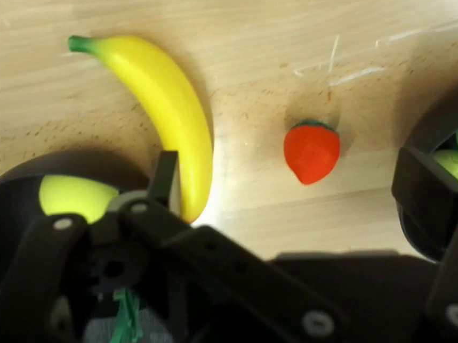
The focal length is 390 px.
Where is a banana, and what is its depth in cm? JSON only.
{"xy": [144, 67], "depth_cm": 26.2}
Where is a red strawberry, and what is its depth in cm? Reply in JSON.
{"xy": [310, 142], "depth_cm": 28.7}
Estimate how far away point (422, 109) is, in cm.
30.5
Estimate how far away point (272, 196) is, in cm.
35.4
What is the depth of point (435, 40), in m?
0.277
